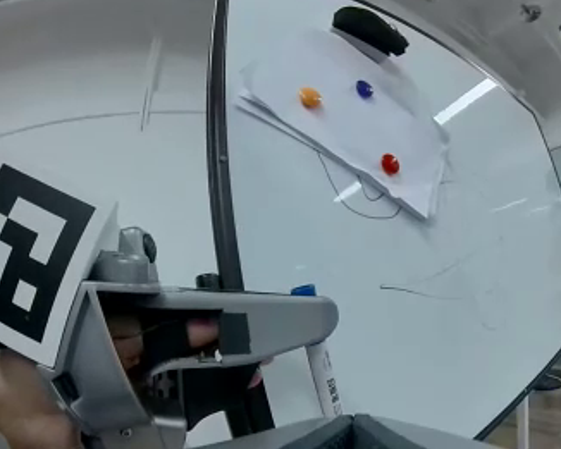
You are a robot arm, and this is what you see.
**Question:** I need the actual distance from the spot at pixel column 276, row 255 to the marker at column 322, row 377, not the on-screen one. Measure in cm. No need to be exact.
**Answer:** 13cm.

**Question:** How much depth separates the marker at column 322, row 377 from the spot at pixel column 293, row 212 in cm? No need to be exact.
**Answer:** 13cm.

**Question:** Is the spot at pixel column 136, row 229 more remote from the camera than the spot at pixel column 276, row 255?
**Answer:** No.

